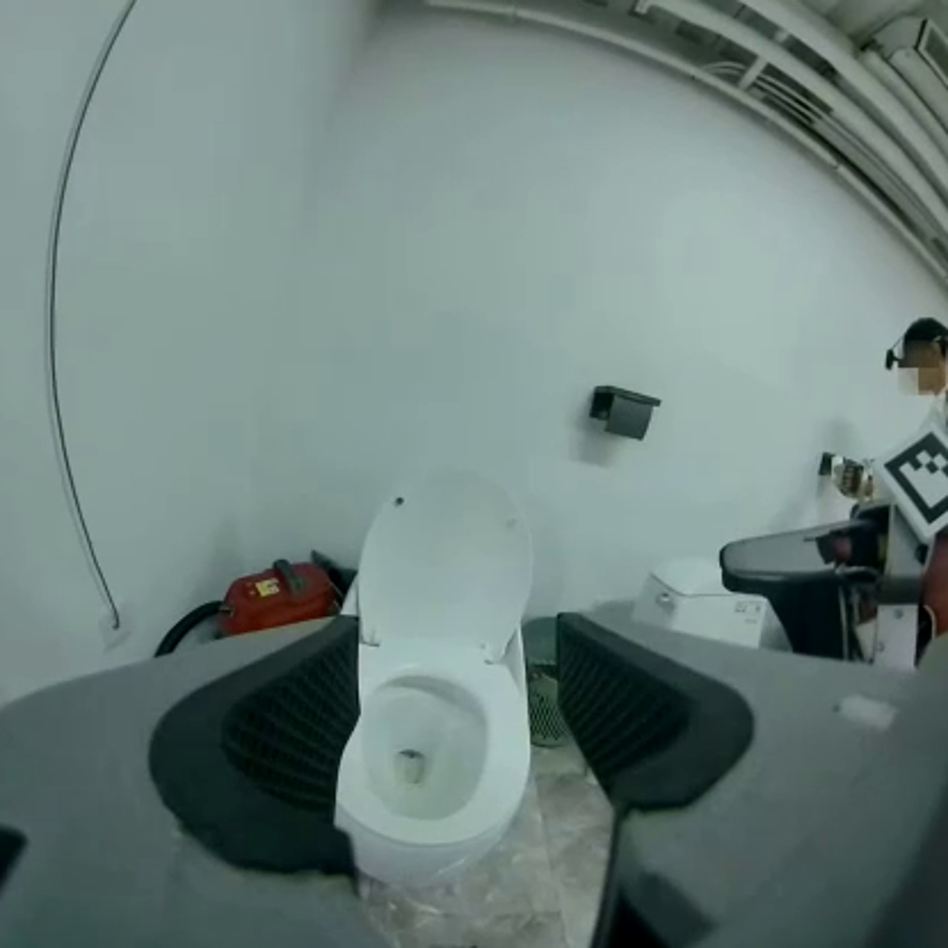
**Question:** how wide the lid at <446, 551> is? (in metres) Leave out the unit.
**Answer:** 0.371

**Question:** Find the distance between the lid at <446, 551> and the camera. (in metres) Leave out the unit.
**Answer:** 0.742

